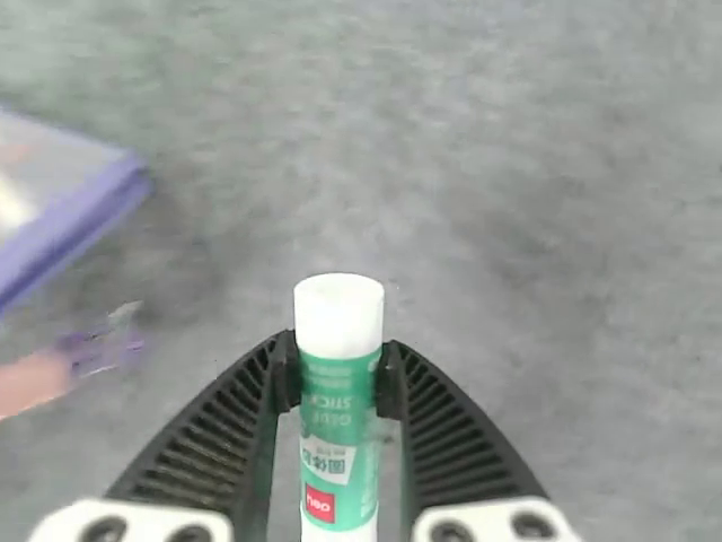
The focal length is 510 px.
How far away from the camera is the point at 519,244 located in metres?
0.31

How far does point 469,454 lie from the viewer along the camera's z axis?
9.1cm

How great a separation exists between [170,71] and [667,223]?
1.014ft

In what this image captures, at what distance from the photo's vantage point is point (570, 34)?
314 mm

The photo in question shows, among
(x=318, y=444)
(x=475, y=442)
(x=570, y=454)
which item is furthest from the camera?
(x=570, y=454)

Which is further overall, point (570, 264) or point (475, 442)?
point (570, 264)

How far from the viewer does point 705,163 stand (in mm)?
325

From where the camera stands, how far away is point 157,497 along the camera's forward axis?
7.8cm

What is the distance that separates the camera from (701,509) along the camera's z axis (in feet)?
1.04

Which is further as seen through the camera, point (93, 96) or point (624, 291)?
point (624, 291)

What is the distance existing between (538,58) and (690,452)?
26.1 centimetres

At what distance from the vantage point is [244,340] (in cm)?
28.6

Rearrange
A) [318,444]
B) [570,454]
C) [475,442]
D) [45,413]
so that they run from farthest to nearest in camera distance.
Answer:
[570,454] > [45,413] > [318,444] > [475,442]

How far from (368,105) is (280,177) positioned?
0.219ft

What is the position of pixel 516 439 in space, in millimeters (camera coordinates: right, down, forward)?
(86, 100, 304)

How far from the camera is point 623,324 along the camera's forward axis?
12.38 inches

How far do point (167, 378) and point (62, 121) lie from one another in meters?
0.15

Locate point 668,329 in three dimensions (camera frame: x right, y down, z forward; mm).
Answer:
(185, 36, 318)

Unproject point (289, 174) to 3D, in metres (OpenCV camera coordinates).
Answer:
(-0.047, -0.056, 0.290)

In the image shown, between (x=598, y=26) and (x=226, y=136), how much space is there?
23.7 centimetres

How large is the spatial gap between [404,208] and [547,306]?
105mm

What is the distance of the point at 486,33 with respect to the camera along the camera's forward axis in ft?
1.01
